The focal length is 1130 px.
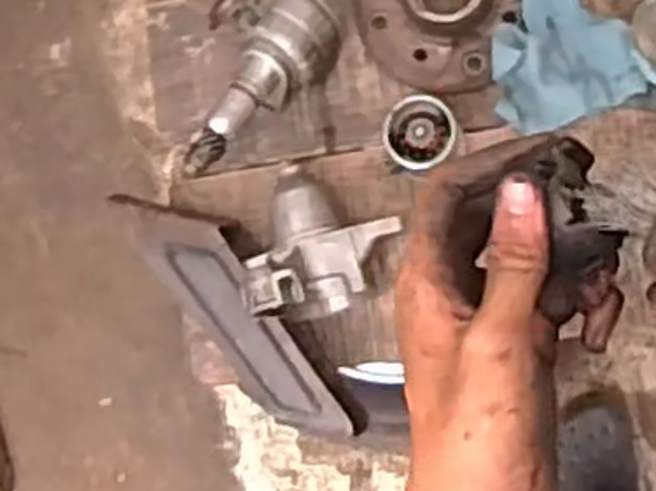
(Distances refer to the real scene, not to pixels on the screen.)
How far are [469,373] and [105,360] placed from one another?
3.673ft

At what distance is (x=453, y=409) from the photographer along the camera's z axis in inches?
14.43

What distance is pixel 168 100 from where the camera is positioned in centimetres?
91.2

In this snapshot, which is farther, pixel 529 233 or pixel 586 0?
pixel 586 0

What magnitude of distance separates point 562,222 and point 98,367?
1124mm

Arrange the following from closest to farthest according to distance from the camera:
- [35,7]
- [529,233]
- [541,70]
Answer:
[529,233] → [541,70] → [35,7]

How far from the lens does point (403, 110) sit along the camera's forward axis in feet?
2.602

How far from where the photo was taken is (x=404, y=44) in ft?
2.802

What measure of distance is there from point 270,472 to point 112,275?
0.325m

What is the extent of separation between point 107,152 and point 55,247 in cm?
13.8

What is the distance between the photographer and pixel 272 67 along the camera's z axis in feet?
2.744

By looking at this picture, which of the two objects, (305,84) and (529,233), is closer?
(529,233)

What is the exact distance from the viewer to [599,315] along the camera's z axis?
41.5 cm

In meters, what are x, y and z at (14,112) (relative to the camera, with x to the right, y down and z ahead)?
(-0.403, -0.171, 1.465)

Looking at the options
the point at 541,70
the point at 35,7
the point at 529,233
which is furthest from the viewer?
the point at 35,7

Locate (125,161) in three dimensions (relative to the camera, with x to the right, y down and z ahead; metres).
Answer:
(-0.258, -0.107, 1.444)

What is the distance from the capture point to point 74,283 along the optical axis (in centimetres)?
144.6

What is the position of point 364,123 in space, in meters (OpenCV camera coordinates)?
(0.029, -0.097, 0.900)

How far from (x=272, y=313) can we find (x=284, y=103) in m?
0.183

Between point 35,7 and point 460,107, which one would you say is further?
point 35,7

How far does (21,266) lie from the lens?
1444 millimetres

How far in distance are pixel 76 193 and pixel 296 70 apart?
0.681 metres

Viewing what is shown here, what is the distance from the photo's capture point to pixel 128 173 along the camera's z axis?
56.81 inches
